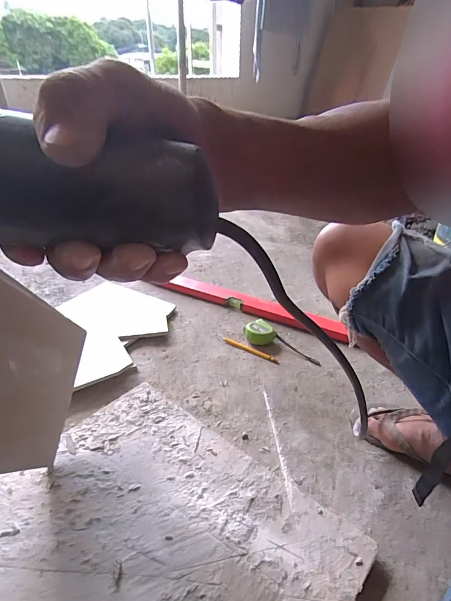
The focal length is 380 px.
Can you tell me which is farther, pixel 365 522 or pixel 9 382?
pixel 365 522

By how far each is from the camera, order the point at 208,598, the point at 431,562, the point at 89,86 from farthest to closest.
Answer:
the point at 431,562 > the point at 208,598 > the point at 89,86

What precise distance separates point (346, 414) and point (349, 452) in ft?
0.278

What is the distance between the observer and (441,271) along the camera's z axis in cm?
44.5

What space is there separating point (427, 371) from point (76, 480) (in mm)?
501

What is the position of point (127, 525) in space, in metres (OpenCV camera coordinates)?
(-0.130, 0.303, 0.468)

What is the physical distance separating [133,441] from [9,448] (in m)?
0.196

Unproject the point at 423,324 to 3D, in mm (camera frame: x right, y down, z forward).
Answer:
(235, 32, 437)

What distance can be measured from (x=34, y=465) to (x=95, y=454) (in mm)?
95

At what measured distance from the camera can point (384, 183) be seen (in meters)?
0.334

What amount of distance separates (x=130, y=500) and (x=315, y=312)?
63.9 centimetres

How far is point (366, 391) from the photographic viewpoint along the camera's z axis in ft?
2.373

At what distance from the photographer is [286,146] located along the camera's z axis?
28.5cm

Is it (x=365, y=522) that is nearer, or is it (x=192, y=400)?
(x=365, y=522)

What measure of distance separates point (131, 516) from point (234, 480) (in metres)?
0.151

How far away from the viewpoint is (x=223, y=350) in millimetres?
828

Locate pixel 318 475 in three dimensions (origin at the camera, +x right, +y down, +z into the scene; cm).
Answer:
(14.9, 28.1, 55.8)

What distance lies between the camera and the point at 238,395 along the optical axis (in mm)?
712

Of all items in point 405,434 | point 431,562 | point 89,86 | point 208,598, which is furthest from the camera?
point 405,434

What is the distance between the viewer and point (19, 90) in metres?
1.952

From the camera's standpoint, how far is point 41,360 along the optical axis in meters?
0.505

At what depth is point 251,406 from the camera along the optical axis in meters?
0.687
